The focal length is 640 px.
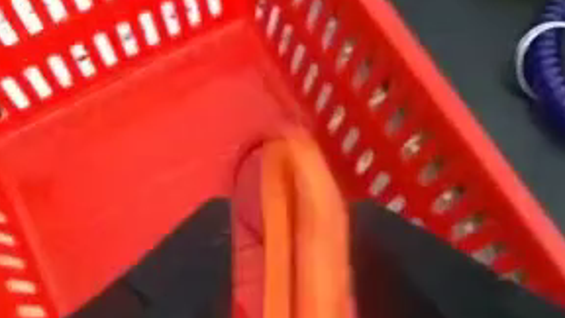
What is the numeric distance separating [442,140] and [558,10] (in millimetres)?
91

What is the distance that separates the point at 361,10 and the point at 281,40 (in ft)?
0.154

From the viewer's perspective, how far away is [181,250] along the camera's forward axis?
0.084 meters

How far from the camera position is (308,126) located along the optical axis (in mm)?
188

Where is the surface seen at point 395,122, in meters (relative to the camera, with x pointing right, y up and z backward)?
(0.026, 0.009, -0.151)

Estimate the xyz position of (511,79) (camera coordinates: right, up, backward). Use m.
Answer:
(0.069, 0.025, -0.198)

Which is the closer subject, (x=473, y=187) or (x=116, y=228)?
(x=473, y=187)

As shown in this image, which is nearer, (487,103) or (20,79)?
(20,79)

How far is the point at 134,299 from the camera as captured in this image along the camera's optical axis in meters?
0.070

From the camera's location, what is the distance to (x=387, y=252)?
0.086 metres

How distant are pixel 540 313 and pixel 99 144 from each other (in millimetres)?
145

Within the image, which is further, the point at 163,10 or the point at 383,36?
the point at 163,10

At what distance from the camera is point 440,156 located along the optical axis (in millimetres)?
140

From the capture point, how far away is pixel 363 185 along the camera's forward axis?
17.7 cm

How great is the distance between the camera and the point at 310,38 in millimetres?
168

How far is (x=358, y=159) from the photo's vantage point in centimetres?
17.4

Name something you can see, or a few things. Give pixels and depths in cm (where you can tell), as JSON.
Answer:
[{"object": "orange rubber band", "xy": [295, 277]}, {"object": "red basket", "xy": [95, 55], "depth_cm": 18.1}]

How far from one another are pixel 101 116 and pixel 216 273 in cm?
12.0
